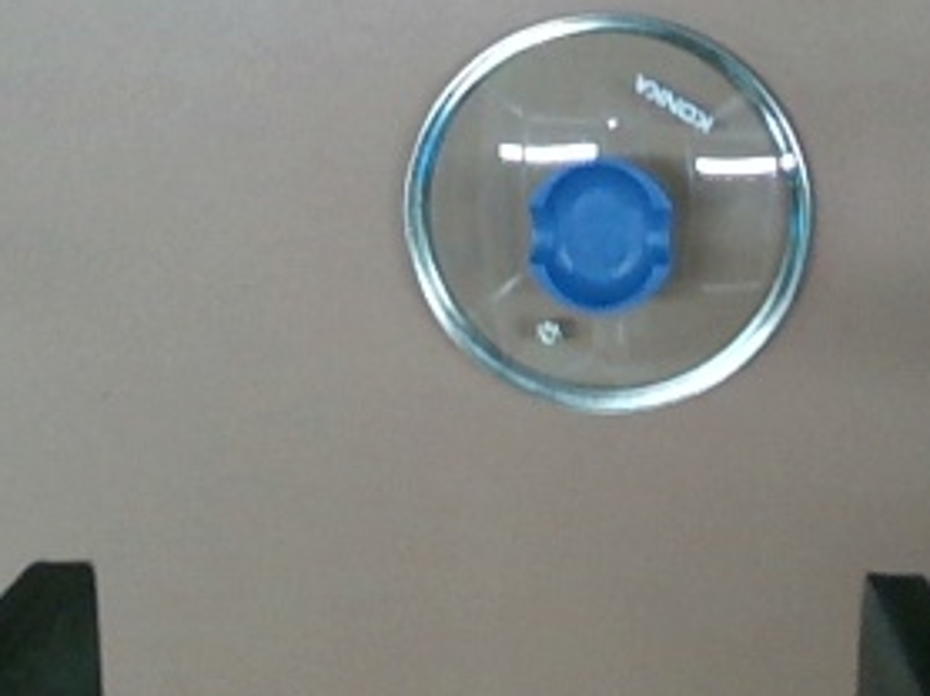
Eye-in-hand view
[request] Let me know the depth of the lid. A rough figure will do.
[reply] Estimated at 503 mm.
[request] Is the breadth of the lid smaller than 90 mm?
[reply] No.
